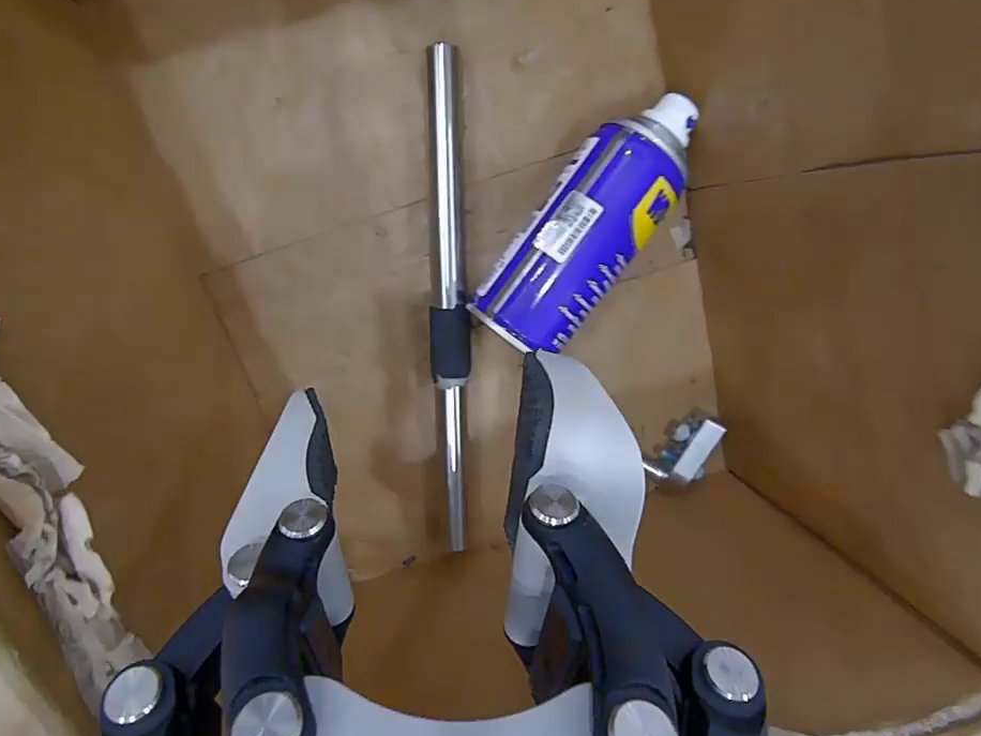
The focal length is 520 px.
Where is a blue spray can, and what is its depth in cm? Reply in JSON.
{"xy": [612, 198], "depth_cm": 19.4}
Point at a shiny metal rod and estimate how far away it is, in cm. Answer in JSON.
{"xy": [444, 77], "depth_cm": 20.7}
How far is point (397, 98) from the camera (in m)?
0.22
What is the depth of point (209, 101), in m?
0.21
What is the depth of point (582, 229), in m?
0.20
